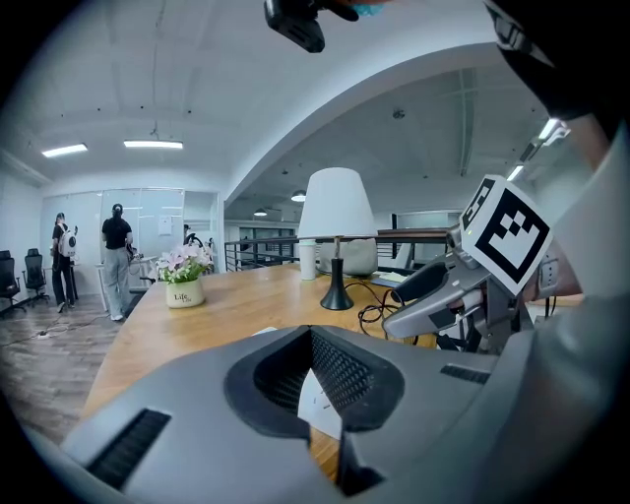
What's the length of the vector from the point at (375, 157) to the point at (347, 325) (cm)? No need to be exact. Format: JSON

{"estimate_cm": 416}

the point at (289, 324) vs the point at (267, 129), which is further away
Format: JSON

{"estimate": "point at (267, 129)"}

Tell me the distance from the viewpoint to the point at (225, 166). Report lengths in cm. No need to be exact. Format: JSON

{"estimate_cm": 333}

Check whether the distance from the camera to the point at (204, 166) is below 600 cm. Format: JSON

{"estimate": true}

Can you tell if the point at (347, 325) is closer to the camera than the point at (213, 280)? Format: JSON

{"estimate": true}

Estimate depth: the point at (375, 157). Report lengths in cm. No need to be exact. Format: JSON

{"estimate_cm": 322}

Give the 3D distance separating the point at (267, 129) and the point at (225, 166). Report lengths in cm. No need to be exact. Format: JSON

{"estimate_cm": 233}

Roughly how far is the point at (204, 166) from the point at (289, 324) in the actual scene (cm)? No need to be exact. Format: JSON

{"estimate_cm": 448}

